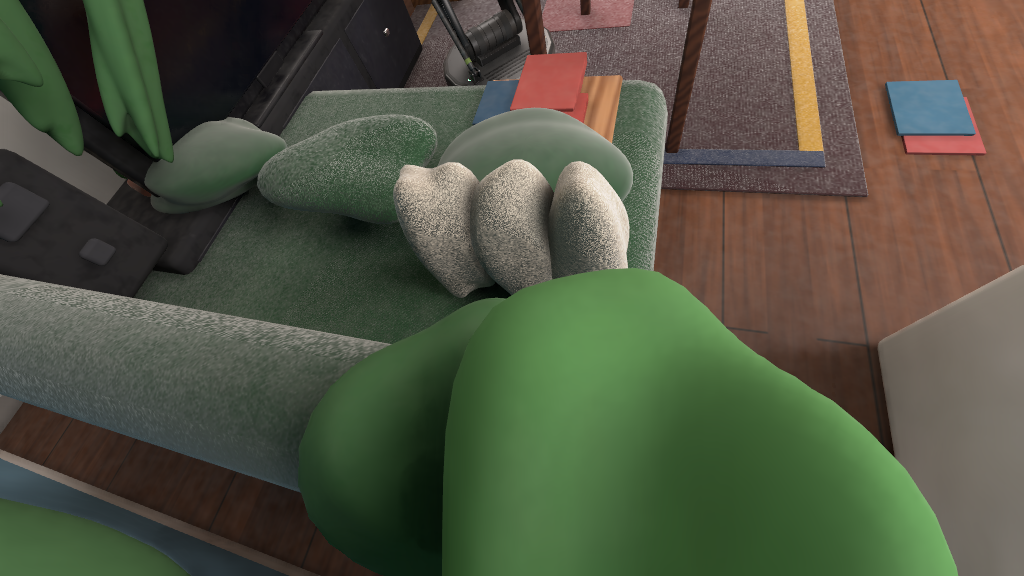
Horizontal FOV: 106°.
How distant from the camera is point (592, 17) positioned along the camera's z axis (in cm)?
211.1

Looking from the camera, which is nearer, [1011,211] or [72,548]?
[72,548]

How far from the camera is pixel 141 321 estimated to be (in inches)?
19.27

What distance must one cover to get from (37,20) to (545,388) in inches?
59.92

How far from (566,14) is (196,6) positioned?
1.73 m

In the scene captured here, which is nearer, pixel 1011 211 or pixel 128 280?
pixel 128 280

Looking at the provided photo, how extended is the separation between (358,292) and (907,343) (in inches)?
57.30

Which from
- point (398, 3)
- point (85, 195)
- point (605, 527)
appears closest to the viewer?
point (605, 527)

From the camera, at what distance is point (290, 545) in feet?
4.06

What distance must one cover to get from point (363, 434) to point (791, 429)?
0.25m

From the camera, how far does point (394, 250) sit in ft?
3.63

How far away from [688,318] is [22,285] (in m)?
0.94

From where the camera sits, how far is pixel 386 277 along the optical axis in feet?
3.51

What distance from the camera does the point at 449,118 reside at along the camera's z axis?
1317 mm

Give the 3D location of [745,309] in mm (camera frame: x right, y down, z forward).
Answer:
(765, 70, 1276)

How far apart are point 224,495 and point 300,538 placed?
1.164 ft

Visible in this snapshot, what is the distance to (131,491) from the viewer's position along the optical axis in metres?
1.44

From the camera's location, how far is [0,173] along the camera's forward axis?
33.91 inches

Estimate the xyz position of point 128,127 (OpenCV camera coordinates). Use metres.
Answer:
(-0.938, -0.392, 0.952)

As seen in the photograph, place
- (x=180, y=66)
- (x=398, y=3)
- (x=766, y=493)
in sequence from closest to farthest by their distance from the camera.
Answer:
(x=766, y=493), (x=180, y=66), (x=398, y=3)

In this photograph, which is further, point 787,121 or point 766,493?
point 787,121

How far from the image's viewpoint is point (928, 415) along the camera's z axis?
36.14 inches

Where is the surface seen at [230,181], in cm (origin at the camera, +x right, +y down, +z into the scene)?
(-83.1, -31.5, 115.1)
